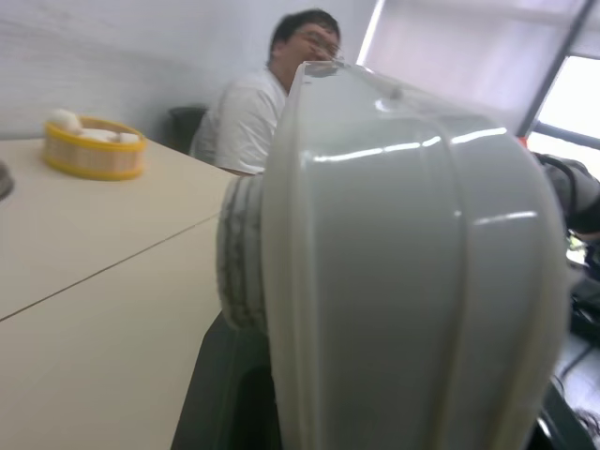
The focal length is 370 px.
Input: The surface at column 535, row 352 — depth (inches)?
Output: 2.1 in
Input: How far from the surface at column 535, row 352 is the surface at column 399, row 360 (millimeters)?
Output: 20 mm
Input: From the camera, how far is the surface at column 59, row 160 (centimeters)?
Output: 53.7 cm
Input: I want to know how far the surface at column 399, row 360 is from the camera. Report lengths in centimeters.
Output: 5.1 cm
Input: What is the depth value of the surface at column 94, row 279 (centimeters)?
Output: 34.8 cm
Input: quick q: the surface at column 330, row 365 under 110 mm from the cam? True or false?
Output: True
